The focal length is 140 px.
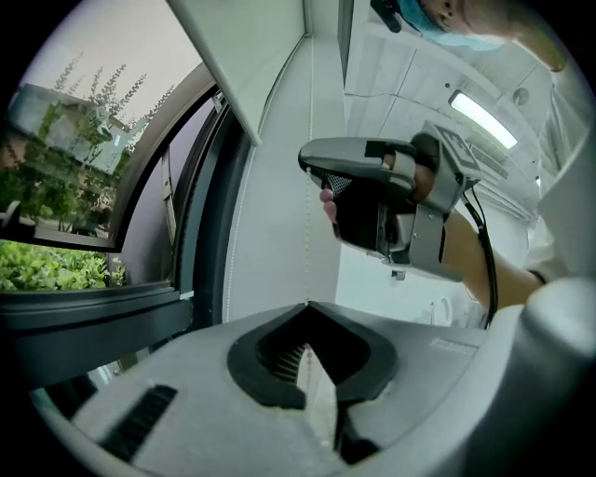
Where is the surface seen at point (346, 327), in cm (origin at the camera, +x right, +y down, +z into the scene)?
(2.5, 5.0, 6.8)

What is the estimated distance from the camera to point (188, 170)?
0.256 metres

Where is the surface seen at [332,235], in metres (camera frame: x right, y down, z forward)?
(0.059, -0.004, 0.258)

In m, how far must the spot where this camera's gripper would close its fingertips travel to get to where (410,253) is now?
0.086

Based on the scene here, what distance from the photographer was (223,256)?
26.4 cm

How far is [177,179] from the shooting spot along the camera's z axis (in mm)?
270

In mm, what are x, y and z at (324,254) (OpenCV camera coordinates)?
(43, 32, 256)

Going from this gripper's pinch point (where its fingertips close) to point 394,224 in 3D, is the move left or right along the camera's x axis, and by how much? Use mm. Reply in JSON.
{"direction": "right", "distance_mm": 68}

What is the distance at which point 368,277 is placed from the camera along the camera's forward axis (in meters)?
1.621

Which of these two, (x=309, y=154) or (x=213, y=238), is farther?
(x=213, y=238)

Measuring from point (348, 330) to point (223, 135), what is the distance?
1.245 feet

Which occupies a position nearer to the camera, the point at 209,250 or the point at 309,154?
the point at 309,154

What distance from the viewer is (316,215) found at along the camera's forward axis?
0.267 metres

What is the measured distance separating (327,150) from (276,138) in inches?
10.66

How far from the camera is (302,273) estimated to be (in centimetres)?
25.6

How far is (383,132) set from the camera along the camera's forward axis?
1440 millimetres

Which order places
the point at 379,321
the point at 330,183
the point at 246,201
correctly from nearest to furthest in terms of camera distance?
1. the point at 379,321
2. the point at 330,183
3. the point at 246,201

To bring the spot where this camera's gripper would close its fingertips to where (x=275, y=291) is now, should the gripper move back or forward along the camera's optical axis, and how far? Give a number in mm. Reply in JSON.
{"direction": "forward", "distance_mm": 148}

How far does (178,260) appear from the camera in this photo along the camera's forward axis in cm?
19.9

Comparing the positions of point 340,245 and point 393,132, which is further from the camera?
point 393,132

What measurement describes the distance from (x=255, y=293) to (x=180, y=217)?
0.204 m

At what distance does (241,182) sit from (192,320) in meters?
0.323

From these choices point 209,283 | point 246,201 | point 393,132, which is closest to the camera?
point 209,283

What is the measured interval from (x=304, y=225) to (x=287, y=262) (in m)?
0.077

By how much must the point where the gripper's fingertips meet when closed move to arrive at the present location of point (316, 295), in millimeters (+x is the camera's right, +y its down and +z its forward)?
(20, 54, 137)

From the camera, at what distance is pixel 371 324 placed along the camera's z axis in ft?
0.220

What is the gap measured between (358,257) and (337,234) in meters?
1.697
